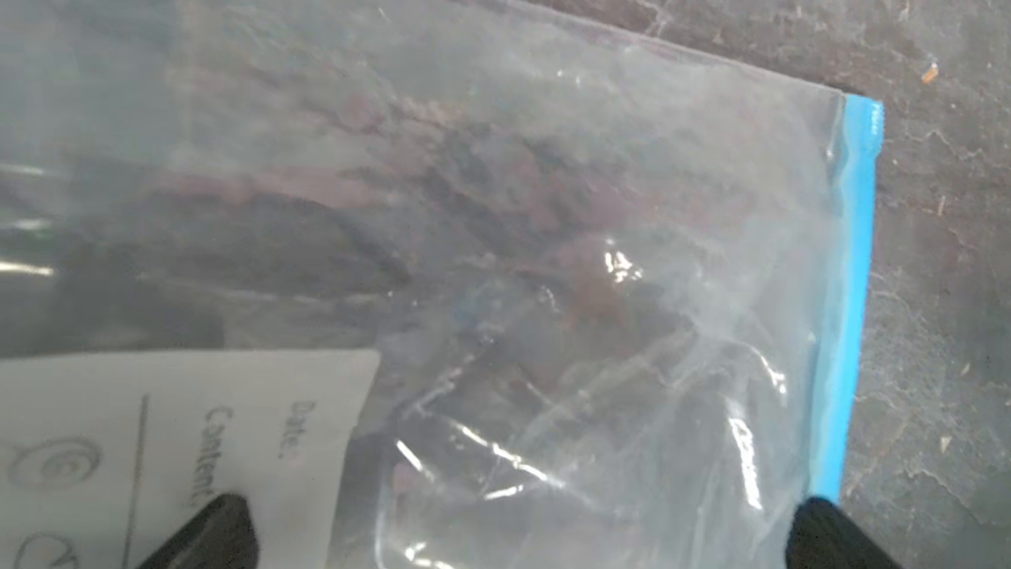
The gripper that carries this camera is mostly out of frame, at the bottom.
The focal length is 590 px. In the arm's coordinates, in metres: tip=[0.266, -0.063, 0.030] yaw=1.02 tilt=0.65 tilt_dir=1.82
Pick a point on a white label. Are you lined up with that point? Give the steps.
White label: pixel (66, 459)
Going straight down, the gripper lands at: (451, 477)
Error right in the image: about -0.060 m
Error up in the image: about 0.015 m
Image right, in the arm's axes = (cos(yaw), sin(yaw)) = (cos(1.02), sin(1.02)) = (0.523, 0.852)
Image up, in the arm's axes = (-sin(yaw), cos(yaw)) = (-0.852, 0.523)
Move = error right * image right + error up * image up = -0.060 * (0.523, 0.852) + 0.015 * (-0.852, 0.523) = (-0.044, -0.043) m
Goal = tip + move = (0.266, -0.063) + (-0.044, -0.043) = (0.222, -0.106) m
Distance to move = sqrt((-0.044)^2 + (-0.043)^2) = 0.062 m
Lined up (within 0.02 m)? 0.062 >= 0.02, so no
